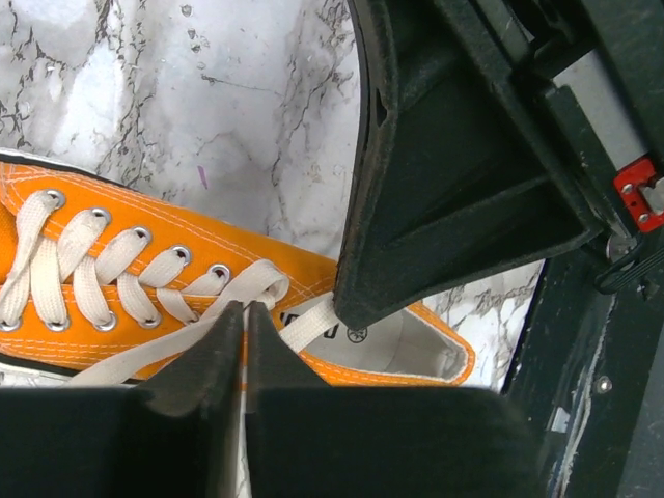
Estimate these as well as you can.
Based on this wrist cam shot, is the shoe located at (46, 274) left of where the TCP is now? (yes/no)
yes
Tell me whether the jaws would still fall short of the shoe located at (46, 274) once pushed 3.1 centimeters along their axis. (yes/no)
no
